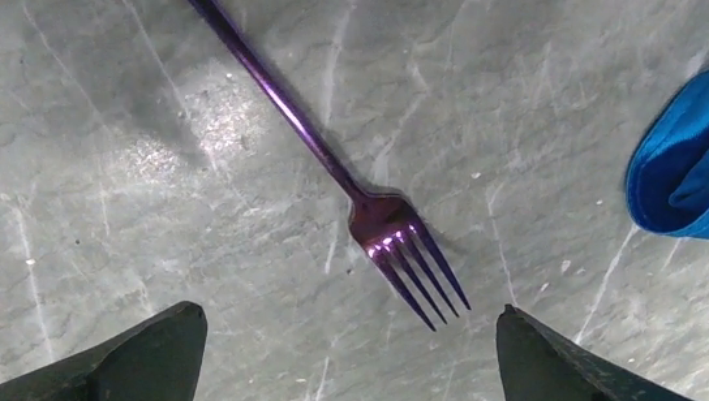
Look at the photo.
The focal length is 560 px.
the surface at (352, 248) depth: 20.8 centimetres
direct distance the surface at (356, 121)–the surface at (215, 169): 4.6 centimetres
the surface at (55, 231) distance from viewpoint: 17.8 centimetres
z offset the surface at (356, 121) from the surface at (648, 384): 9.1 centimetres
